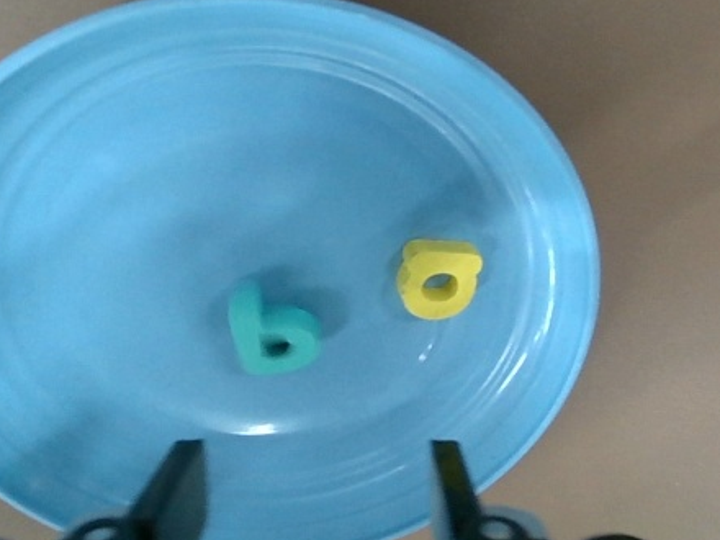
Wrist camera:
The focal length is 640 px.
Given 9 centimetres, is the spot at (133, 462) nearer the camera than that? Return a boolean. False
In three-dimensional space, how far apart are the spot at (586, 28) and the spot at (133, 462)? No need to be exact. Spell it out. Twenty centimetres.
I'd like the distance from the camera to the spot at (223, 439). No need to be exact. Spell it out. Twenty-two centimetres.
